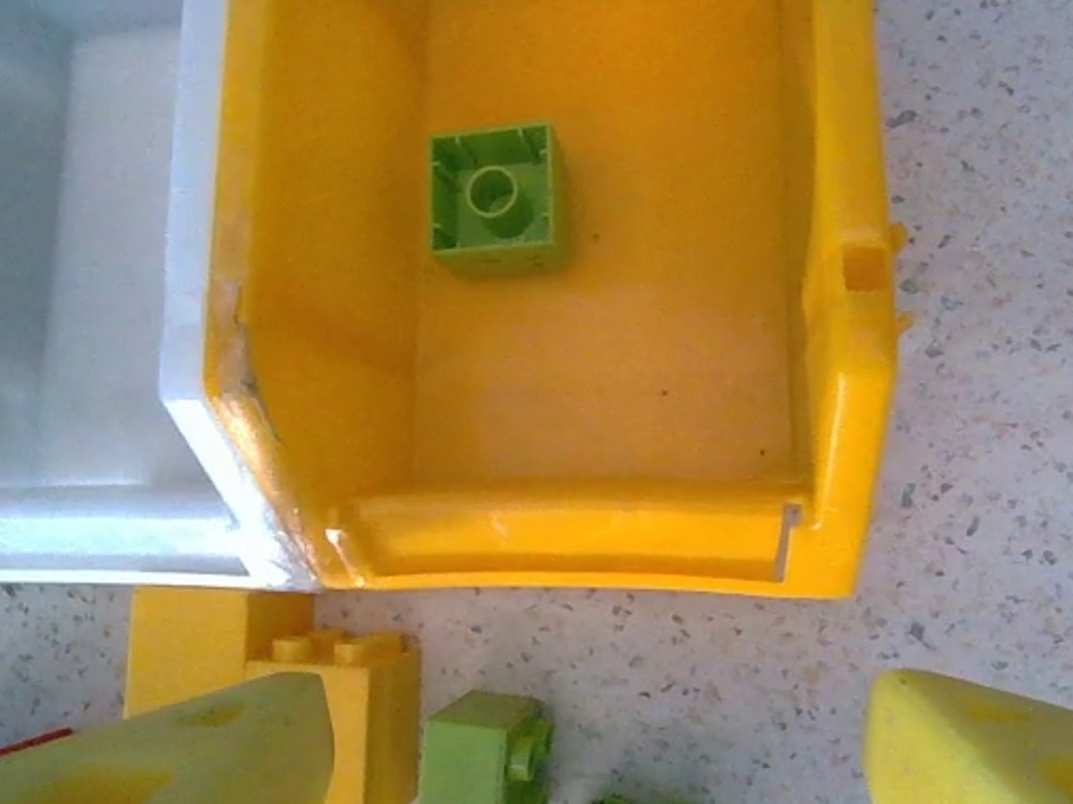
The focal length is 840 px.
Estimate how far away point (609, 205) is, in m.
0.221
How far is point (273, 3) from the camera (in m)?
0.164
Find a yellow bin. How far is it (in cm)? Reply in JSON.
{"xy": [837, 315], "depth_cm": 13.4}
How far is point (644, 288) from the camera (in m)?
0.217
